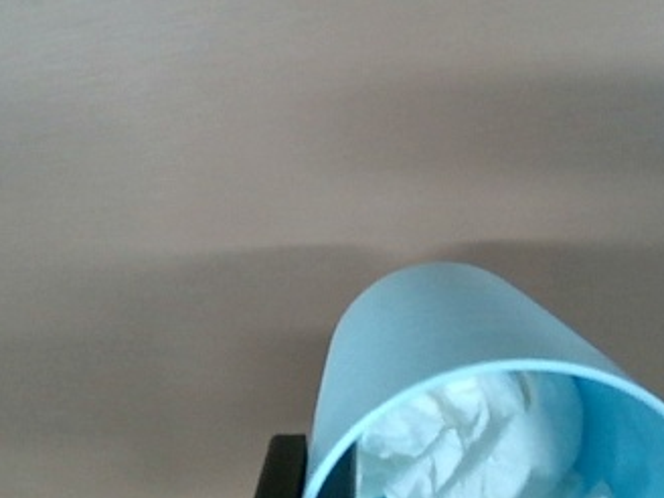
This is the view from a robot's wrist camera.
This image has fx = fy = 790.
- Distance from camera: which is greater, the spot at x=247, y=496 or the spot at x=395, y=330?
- the spot at x=247, y=496
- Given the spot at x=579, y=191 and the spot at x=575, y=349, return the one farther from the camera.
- the spot at x=579, y=191
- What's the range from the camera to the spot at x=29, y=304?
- roughly 9.7 inches
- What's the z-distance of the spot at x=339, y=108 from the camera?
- roughly 9.0 inches
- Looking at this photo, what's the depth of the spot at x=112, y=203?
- roughly 9.3 inches
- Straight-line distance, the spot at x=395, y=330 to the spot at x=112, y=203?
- roughly 4.2 inches
